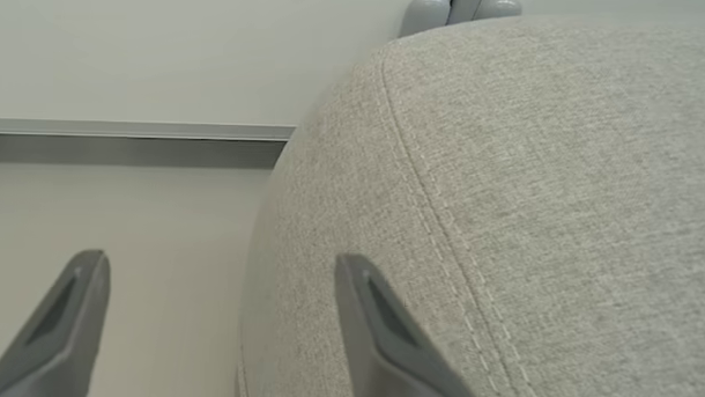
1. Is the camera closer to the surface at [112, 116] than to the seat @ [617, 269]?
no
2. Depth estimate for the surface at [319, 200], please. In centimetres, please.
Its depth is about 25.2 centimetres.
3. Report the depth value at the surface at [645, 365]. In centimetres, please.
About 16.1 centimetres.
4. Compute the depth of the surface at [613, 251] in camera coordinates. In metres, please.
Somewhere near 0.185 metres.
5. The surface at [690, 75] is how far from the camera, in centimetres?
25.1 centimetres, roughly.
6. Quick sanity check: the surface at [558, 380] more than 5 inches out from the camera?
yes
